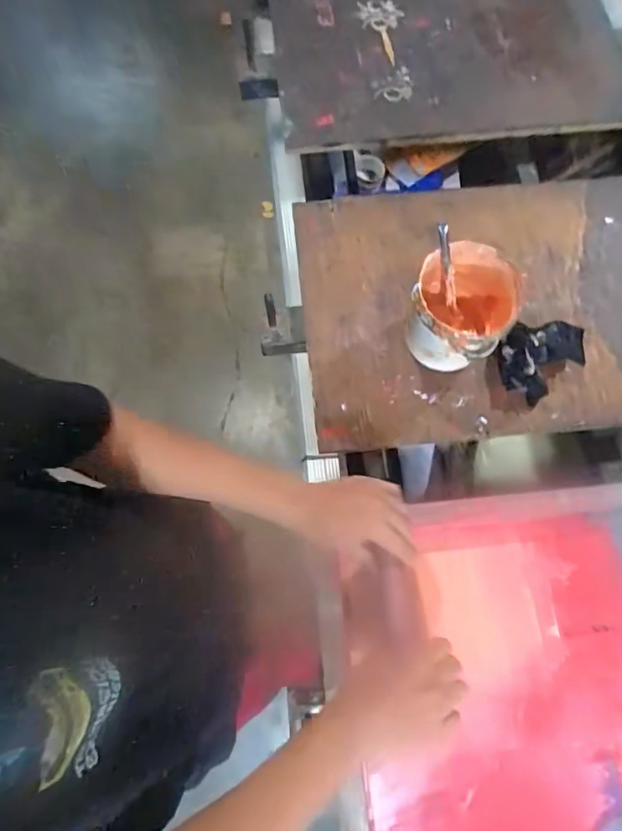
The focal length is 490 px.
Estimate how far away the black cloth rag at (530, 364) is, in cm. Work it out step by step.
Opposite edges: (496, 361), (585, 361)
True size ≈ 12.0 cm
Size in pixels = 585 - 496 = 89 px
Depth = focal length * true size / size in pixels = 490 * 12.0 / 89 = 66.1 cm
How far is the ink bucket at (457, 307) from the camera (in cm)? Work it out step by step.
Opposite edges: (460, 240), (460, 370)
True size ≈ 16.7 cm
Size in pixels = 370 - 240 = 130 px
Depth = focal length * true size / size in pixels = 490 * 16.7 / 130 = 62.9 cm
